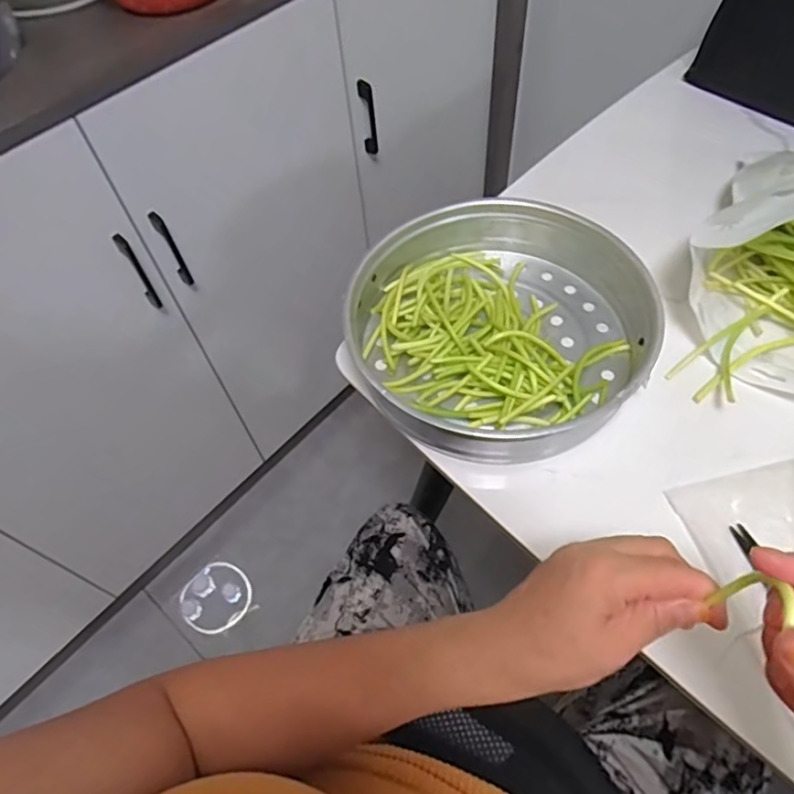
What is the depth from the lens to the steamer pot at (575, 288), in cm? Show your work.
Opposite edges: (343, 330), (664, 330)
Actual size across the view ≈ 29.0 cm
Size in the image = 664 - 343 = 321 px
Focal length ≈ 580 px
Depth = focal length × actual size / size in the image = 580 × 29.0 / 321 = 52.4 cm
